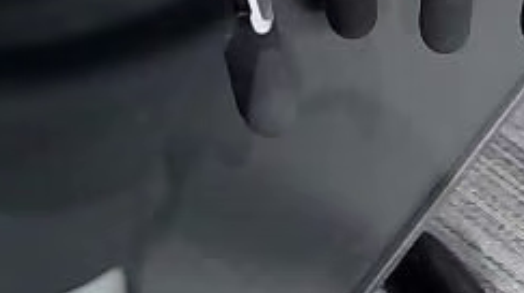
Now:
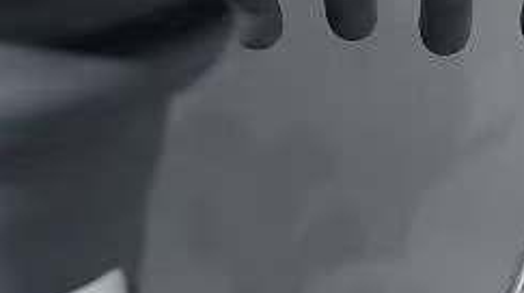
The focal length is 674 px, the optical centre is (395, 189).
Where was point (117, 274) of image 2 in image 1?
on the gripper
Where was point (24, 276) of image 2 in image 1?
on the gripper
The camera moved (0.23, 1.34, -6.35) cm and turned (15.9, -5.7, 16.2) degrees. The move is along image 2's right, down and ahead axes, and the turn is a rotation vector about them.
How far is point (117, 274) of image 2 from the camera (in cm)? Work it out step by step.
Same point in image 1: it moves with the camera, so can't triangulate
Depth by eye ≈ 7.1 cm
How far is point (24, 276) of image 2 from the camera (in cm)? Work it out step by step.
Same point in image 1: it moves with the camera, so can't triangulate
Depth by eye ≈ 6.2 cm
